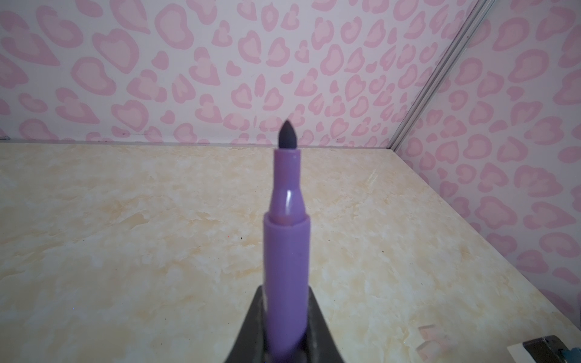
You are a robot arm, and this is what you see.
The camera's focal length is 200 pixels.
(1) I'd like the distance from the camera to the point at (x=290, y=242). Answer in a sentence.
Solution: The distance from the camera to the point at (x=290, y=242) is 5.7 centimeters.
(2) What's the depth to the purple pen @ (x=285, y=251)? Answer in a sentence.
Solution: The distance from the camera to the purple pen @ (x=285, y=251) is 5.7 centimeters.
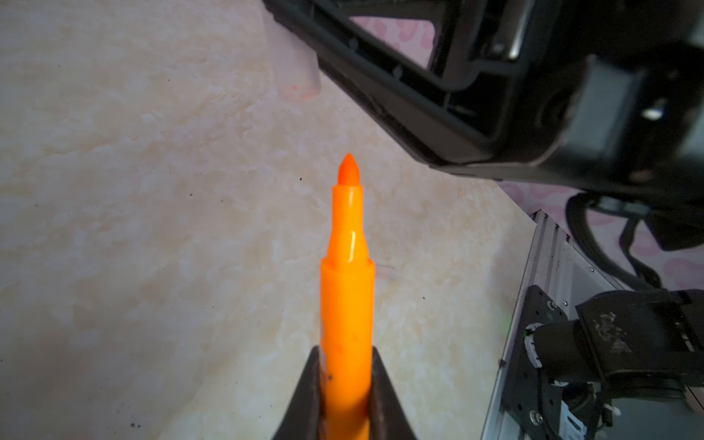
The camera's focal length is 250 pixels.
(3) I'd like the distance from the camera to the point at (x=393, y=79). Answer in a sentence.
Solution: The distance from the camera to the point at (x=393, y=79) is 6.9 centimeters.
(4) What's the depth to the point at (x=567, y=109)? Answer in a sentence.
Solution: The distance from the camera to the point at (x=567, y=109) is 5.0 centimeters.
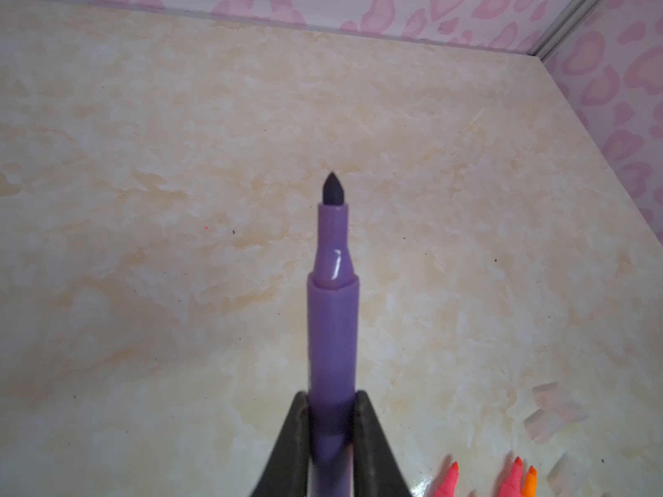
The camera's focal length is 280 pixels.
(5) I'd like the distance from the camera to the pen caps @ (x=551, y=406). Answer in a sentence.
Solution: The distance from the camera to the pen caps @ (x=551, y=406) is 29.4 centimeters.
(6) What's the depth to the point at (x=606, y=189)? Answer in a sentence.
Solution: The distance from the camera to the point at (x=606, y=189) is 47.8 centimeters.
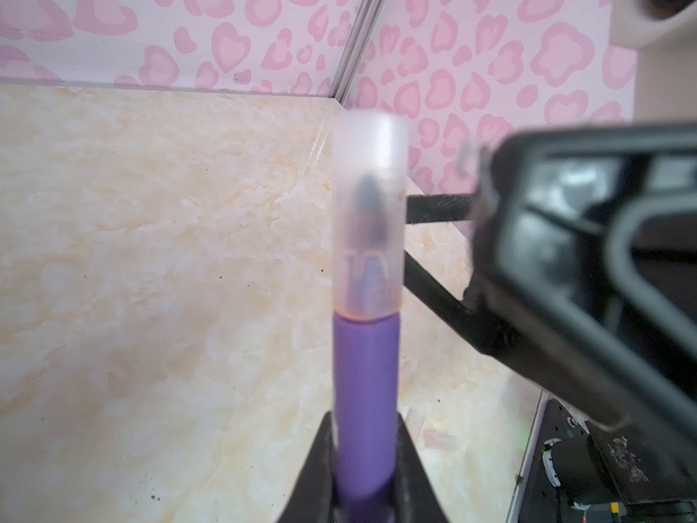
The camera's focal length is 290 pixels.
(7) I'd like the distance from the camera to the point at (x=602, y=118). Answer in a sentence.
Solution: The distance from the camera to the point at (x=602, y=118) is 47.1 centimeters.
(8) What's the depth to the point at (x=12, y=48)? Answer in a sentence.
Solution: The distance from the camera to the point at (x=12, y=48) is 36.7 centimeters.
